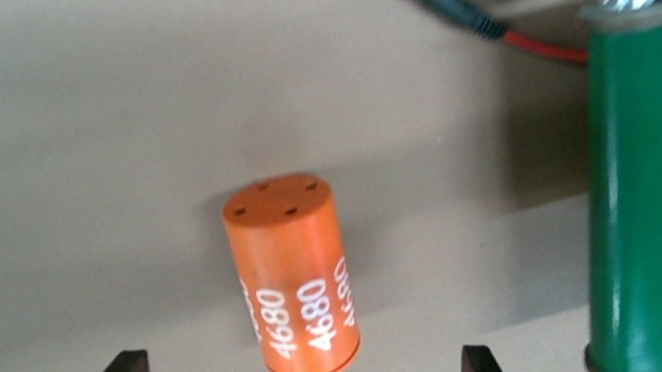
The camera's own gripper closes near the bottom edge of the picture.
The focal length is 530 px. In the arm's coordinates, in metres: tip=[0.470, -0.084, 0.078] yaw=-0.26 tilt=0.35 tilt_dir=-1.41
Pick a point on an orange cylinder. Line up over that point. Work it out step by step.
Orange cylinder: pixel (281, 221)
Spot straight below the gripper: (297, 275)
Error right in the picture ≈ -0.005 m
Error up in the picture ≈ 0.022 m
Picture right, in the arm's axes = (cos(yaw), sin(yaw)) = (cos(-0.26), sin(-0.26)) = (0.966, -0.257)
Picture up, in the arm's axes = (-sin(yaw), cos(yaw)) = (0.257, 0.966)
Move = error right · picture right + error up · picture up = -0.005 · (0.966, -0.257) + 0.022 · (0.257, 0.966) = (0.001, 0.023) m
New position = tip + move = (0.470, -0.084) + (0.001, 0.023) = (0.471, -0.061) m
Distance to move = √(0.001² + 0.023²) = 0.023 m
Lined up before the move (within 0.02 m)? 0.023 ≥ 0.02, so no
